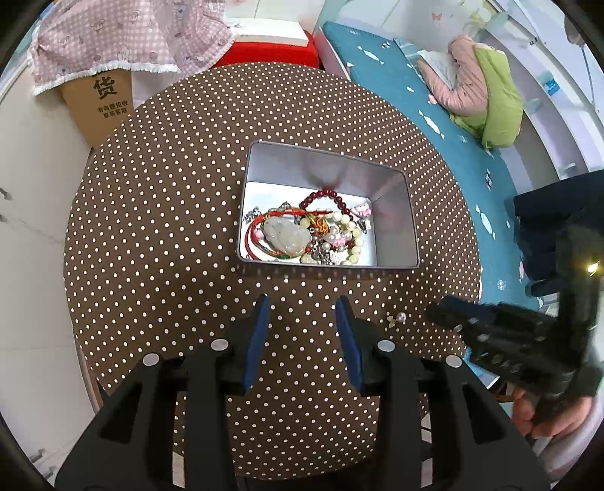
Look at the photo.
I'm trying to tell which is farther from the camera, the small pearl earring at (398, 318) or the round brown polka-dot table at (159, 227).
the small pearl earring
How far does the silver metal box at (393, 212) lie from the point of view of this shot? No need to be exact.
approximately 0.21 meters
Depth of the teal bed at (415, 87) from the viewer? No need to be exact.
approximately 0.89 meters
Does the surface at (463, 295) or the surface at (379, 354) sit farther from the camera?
the surface at (463, 295)
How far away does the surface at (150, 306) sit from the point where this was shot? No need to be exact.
approximately 0.17 meters
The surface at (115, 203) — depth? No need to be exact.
approximately 0.18 meters
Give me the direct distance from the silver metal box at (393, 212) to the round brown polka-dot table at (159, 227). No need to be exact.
approximately 0.22 meters
